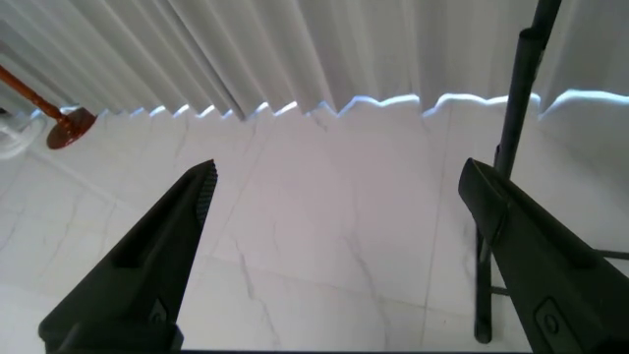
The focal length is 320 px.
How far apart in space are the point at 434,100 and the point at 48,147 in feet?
8.382

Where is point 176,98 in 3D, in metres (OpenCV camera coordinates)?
(-0.797, -0.465, 1.853)

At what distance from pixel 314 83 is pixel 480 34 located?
67.3 centimetres

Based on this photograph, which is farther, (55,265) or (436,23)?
(55,265)

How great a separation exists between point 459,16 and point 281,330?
3.838 ft

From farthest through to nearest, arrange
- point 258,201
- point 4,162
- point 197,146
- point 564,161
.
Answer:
1. point 4,162
2. point 197,146
3. point 258,201
4. point 564,161

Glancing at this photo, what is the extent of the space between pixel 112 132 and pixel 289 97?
134.0cm

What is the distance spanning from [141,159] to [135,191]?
23.8 cm

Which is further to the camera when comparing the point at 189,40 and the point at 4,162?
the point at 4,162

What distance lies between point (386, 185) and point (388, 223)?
0.528 ft

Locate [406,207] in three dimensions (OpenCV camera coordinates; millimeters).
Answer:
(328, 104, 1116)

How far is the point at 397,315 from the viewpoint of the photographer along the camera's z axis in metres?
0.927

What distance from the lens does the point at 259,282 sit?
112.7cm

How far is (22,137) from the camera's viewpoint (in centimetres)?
236.5

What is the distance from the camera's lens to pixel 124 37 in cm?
152.2

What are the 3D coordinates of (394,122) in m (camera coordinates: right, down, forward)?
(0.350, -0.239, 1.362)

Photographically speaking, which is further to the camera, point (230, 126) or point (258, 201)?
point (230, 126)

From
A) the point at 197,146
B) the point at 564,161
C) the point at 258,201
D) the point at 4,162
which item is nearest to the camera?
the point at 564,161

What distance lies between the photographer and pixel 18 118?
2.414 metres

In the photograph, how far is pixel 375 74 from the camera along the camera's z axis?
1.325 m

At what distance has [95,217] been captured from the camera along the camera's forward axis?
1617 millimetres

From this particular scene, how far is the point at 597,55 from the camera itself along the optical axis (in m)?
0.994

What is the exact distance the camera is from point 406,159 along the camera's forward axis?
4.052 ft
